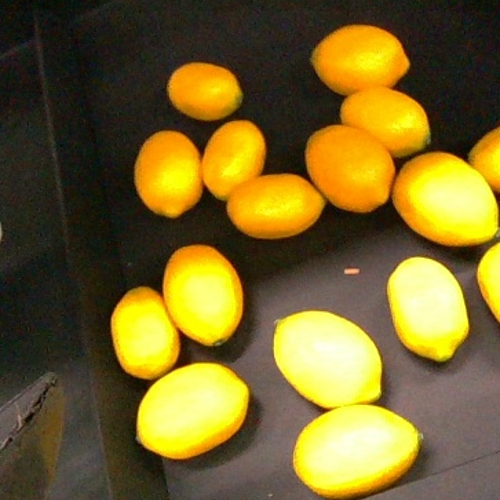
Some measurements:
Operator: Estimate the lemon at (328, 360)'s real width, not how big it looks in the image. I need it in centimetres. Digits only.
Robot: 7.8
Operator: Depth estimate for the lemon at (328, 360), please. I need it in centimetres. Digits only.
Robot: 39.4
